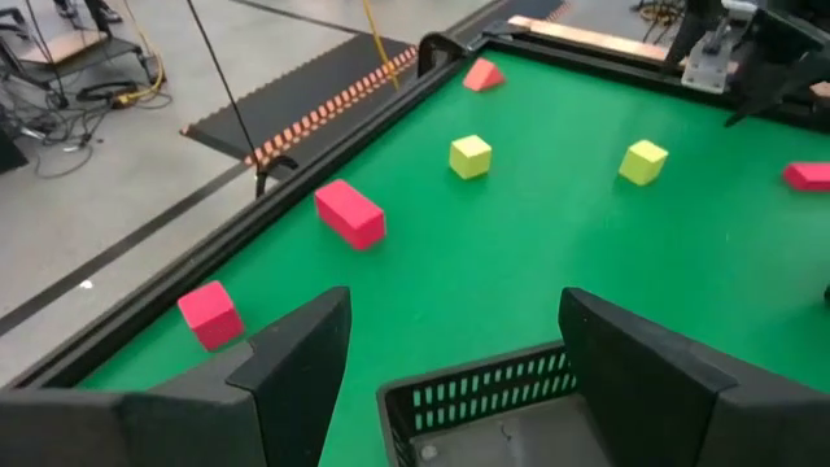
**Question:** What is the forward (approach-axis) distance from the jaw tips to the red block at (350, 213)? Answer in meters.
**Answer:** 0.246

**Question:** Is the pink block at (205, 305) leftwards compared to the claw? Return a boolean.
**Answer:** True

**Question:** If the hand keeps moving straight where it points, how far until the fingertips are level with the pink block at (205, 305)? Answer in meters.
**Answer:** 0.159

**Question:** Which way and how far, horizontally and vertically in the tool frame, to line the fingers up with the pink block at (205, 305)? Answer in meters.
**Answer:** left by 0.158, down by 0.087

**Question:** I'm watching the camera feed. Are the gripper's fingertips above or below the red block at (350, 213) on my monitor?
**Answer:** Below

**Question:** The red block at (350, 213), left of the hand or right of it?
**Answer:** left

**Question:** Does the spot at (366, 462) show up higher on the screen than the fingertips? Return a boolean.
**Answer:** False

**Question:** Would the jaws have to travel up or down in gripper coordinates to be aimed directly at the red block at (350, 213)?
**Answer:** down

